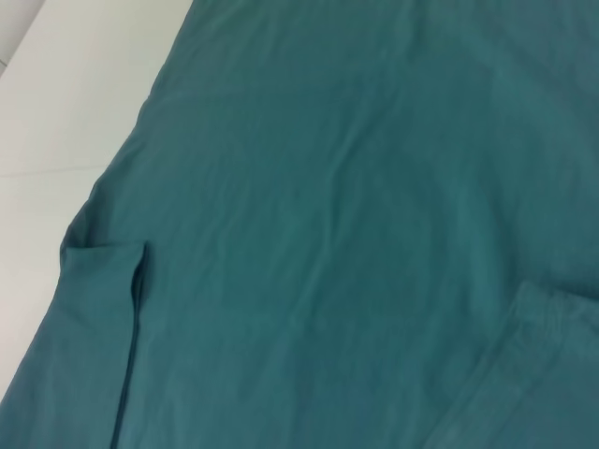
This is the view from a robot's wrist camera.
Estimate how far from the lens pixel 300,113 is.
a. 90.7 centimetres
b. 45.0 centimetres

b

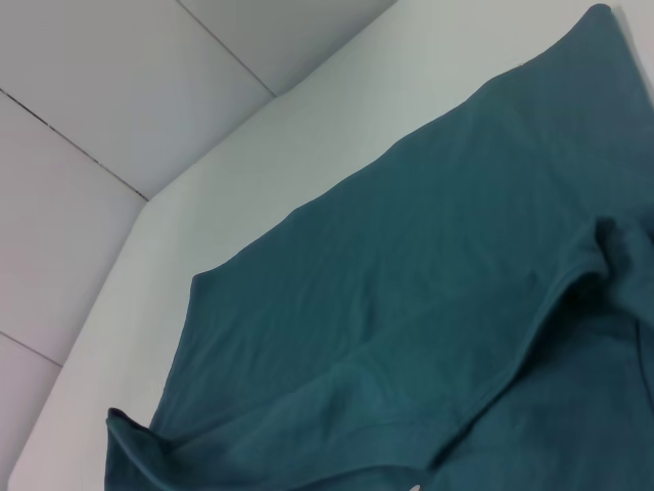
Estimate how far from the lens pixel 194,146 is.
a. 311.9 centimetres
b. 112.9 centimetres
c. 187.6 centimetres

b

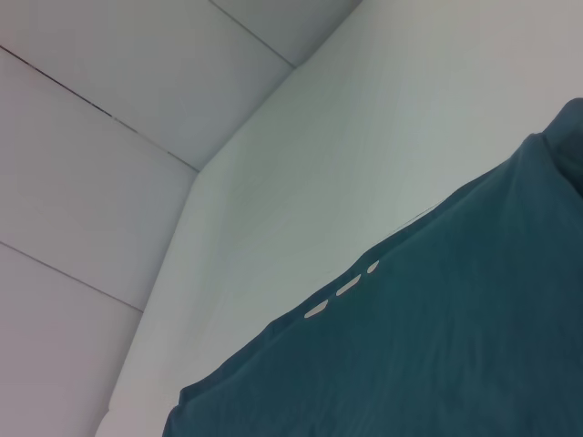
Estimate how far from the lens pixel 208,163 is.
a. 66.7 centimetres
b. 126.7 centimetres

b

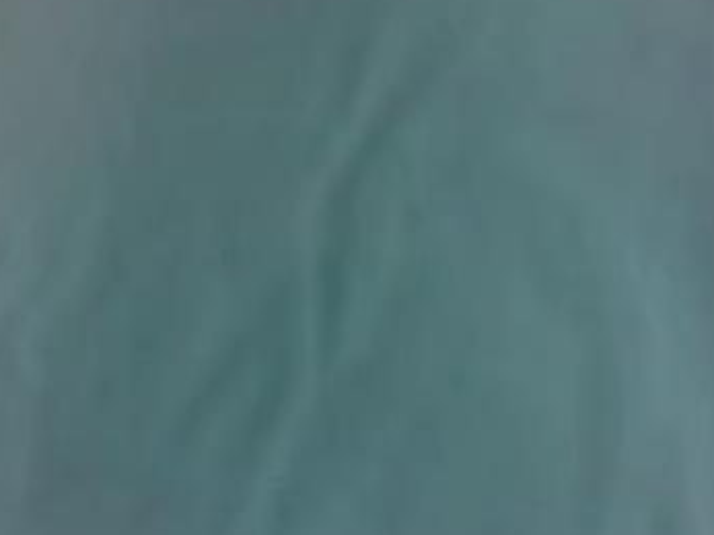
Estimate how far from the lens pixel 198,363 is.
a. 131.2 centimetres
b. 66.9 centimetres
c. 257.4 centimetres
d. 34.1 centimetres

d

